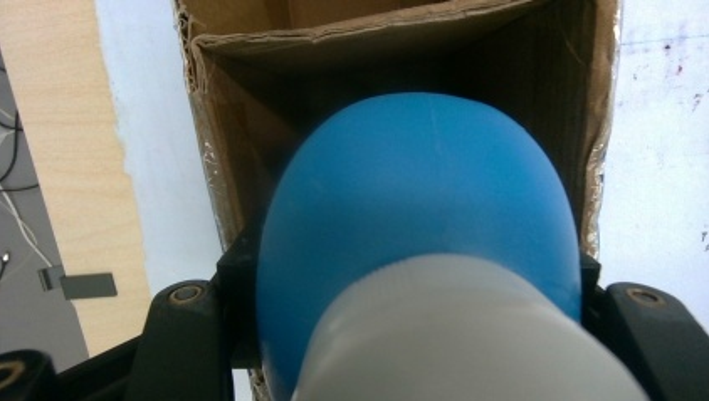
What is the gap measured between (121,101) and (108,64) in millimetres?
26

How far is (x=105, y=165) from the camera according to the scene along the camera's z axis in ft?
0.921

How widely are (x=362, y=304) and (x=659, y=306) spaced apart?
2.45 inches

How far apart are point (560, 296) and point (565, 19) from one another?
0.070 meters

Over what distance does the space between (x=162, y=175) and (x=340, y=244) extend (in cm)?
24.2

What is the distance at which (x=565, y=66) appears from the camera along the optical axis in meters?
0.096

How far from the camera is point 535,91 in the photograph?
114 millimetres

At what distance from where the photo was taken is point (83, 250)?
0.983 ft

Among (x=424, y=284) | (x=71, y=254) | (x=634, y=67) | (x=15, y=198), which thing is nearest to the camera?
(x=424, y=284)

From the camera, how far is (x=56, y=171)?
11.22 inches

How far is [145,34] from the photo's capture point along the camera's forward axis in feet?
0.823

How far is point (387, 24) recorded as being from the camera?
0.297 feet

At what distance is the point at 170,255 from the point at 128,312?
0.076m

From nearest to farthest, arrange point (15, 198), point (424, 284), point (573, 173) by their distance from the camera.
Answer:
1. point (424, 284)
2. point (573, 173)
3. point (15, 198)

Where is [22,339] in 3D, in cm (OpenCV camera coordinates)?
(-96.6, 40.6, 105.4)

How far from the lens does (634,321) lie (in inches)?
2.77

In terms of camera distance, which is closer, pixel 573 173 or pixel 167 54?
pixel 573 173

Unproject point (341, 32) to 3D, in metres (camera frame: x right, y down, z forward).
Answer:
(-0.003, -0.042, 0.092)

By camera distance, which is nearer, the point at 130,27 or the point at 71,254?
the point at 130,27

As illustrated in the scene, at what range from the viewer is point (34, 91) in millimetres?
272

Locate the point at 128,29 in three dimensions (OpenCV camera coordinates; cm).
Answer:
(-15.6, -11.9, 25.1)

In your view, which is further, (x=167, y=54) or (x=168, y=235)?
(x=168, y=235)
